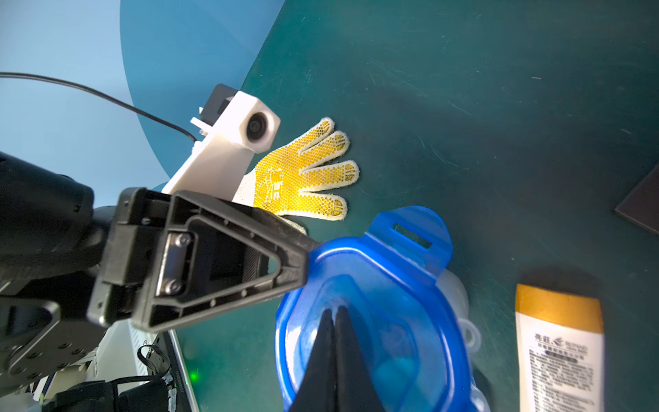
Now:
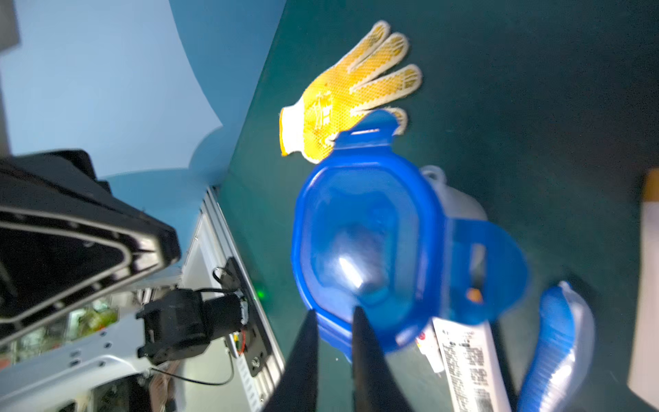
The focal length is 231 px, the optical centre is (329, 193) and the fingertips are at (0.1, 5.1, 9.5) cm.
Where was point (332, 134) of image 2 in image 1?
[280, 210]
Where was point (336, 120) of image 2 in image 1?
[285, 197]
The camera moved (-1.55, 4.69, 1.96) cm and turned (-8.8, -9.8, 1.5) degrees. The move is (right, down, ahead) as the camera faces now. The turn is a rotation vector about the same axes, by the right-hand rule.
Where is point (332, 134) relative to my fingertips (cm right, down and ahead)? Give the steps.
In image 1: (280, 210)
Lens distortion: small, but non-square pixels can throw off triangulation
Depth: about 31.4 cm
Right of the camera: about 0.3 cm
Down from the camera: about -7.5 cm
Offset = (right, down, depth) - fingertips = (0.3, -7.5, 31.4) - (0.1, 5.1, 9.5) = (0.2, -12.6, 21.9) cm
If I closed now, would that point be between the fingertips? no
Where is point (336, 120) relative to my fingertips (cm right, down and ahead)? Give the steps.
In image 1: (285, 197)
Lens distortion: small, but non-square pixels can throw off triangulation
Depth: about 31.3 cm
Right of the camera: about 0.9 cm
Down from the camera: about -9.1 cm
Offset = (right, down, depth) - fingertips = (0.9, -9.1, 31.3) - (0.1, 5.1, 9.5) = (0.8, -14.2, 21.8) cm
If I closed now, would that point be between the fingertips? no
